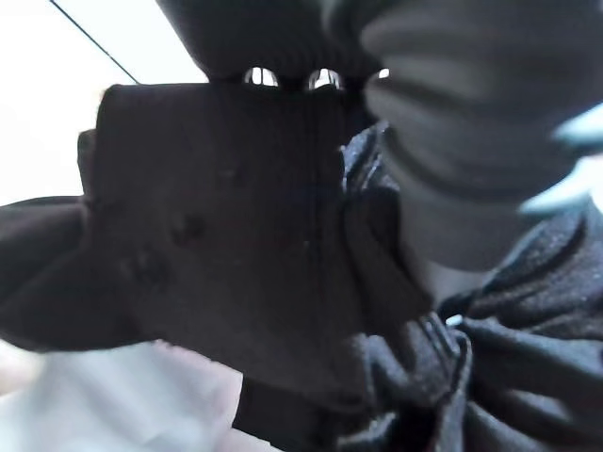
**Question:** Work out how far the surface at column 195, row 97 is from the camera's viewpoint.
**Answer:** The depth is 8.1 cm.

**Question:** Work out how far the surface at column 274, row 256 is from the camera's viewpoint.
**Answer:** The depth is 7.8 cm.

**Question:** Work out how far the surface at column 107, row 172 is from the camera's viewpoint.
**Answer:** The depth is 8.1 cm.

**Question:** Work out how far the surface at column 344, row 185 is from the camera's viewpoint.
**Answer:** The depth is 7.9 cm.

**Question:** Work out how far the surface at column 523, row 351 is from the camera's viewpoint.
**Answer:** The depth is 7.8 cm.

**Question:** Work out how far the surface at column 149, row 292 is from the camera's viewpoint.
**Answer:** The depth is 8.6 cm.

